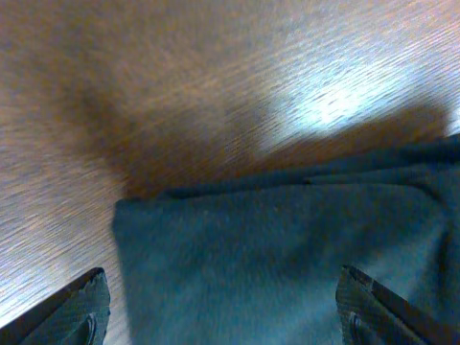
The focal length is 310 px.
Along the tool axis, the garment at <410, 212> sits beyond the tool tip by 6.0 cm.
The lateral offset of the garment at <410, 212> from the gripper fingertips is 9.3 cm right.
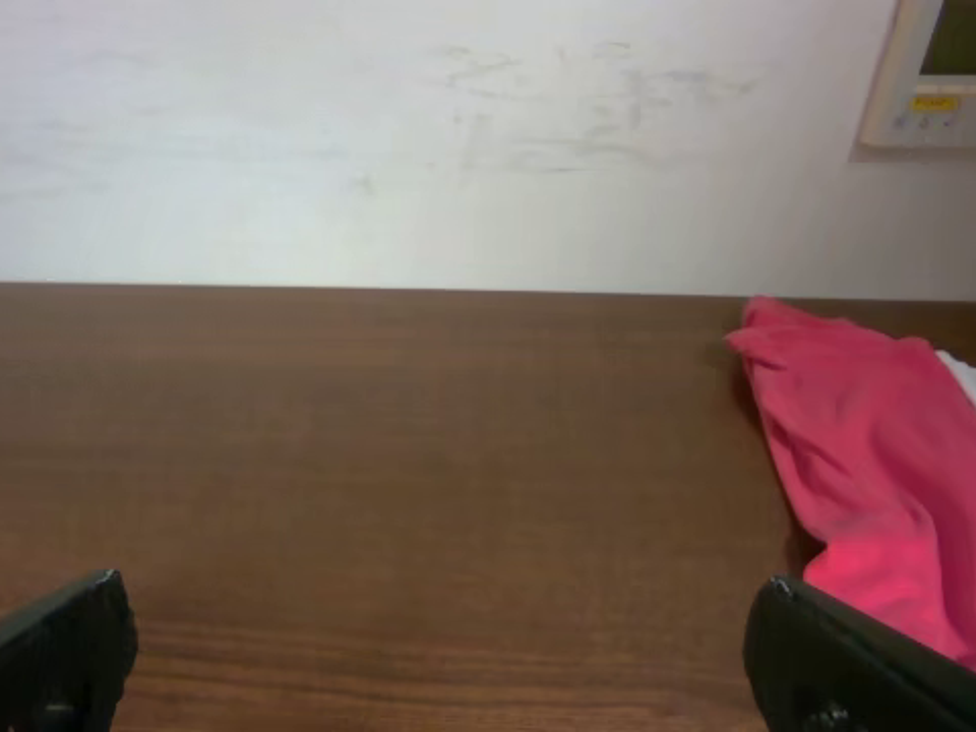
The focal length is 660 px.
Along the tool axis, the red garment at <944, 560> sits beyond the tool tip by 17.5 cm.
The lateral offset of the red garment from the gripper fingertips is 24.0 cm right.
